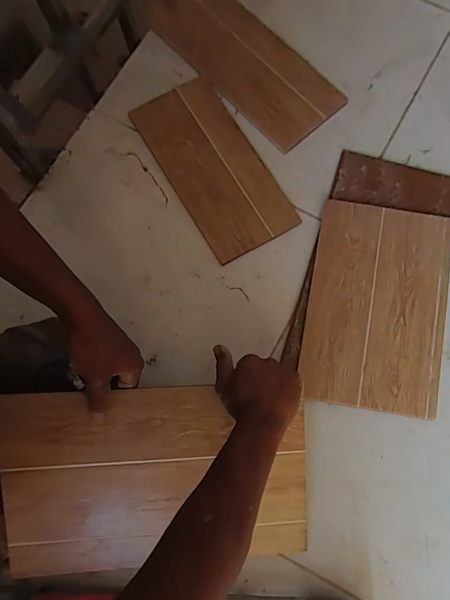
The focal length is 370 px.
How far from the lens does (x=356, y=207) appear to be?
647 mm

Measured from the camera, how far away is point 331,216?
645 millimetres

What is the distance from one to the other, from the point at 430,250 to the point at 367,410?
0.914ft

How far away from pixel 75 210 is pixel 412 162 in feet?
1.95

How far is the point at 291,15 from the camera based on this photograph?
2.887 ft

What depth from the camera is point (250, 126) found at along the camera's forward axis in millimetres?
746

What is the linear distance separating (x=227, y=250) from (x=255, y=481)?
0.40m

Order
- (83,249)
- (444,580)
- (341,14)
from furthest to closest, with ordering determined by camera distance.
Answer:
(341,14) > (83,249) > (444,580)

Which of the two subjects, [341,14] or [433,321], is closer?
[433,321]

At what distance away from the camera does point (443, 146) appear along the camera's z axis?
69.4 cm

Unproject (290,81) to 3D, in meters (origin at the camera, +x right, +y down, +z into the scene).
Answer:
(0.127, -0.375, 0.764)

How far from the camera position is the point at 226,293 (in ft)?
2.07

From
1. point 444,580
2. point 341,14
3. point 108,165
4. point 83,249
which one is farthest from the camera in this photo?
point 341,14

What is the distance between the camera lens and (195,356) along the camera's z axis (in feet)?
1.97

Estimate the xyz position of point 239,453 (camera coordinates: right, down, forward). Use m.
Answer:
(0.016, 0.165, 0.367)

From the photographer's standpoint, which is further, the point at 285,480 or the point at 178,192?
the point at 178,192

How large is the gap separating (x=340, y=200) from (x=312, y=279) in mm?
159

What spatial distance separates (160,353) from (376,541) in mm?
433

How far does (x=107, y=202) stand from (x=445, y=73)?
0.67 meters

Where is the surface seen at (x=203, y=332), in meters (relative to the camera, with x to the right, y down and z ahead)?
(-0.031, 0.063, 0.615)

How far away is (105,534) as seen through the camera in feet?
1.52

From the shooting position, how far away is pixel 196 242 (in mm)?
662
